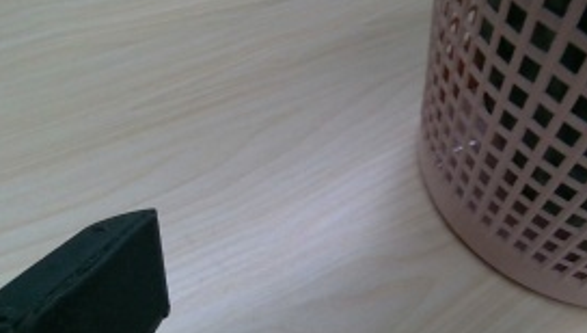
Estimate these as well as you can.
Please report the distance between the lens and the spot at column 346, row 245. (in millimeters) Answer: Approx. 245 millimeters.
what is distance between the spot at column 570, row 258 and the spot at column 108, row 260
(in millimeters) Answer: Approx. 185 millimeters.
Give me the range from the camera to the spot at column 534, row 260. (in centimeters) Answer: Approx. 20.0 centimeters.
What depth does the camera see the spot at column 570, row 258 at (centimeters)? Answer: Approx. 18.5 centimeters.
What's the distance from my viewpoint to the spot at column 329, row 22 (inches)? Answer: Approx. 14.2 inches.
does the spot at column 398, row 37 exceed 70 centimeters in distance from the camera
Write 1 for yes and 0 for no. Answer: 0
